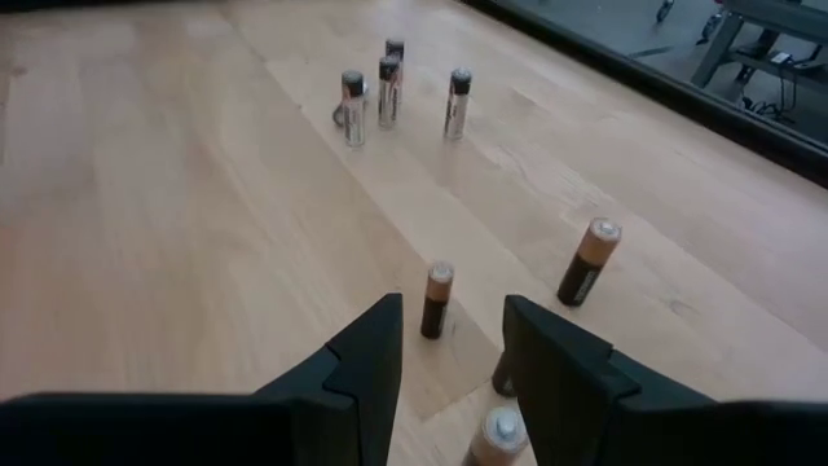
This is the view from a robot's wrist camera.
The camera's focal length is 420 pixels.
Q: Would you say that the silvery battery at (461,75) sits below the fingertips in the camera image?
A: no
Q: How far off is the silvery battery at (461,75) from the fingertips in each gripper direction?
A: right: 0.7 inches, up: 2.3 inches, forward: 7.9 inches
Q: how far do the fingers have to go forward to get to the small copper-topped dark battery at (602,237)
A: 2.7 inches
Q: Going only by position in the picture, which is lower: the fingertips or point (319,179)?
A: the fingertips
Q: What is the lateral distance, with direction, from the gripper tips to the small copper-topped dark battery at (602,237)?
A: right: 2.6 inches
